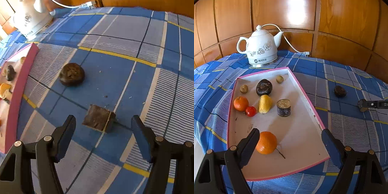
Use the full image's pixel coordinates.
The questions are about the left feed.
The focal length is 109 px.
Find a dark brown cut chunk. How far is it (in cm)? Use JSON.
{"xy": [98, 119], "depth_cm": 11.5}
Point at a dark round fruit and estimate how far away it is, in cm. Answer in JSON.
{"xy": [71, 74], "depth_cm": 16.8}
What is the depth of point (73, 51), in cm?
22.5
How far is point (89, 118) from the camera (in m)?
0.118
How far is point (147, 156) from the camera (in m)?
0.062
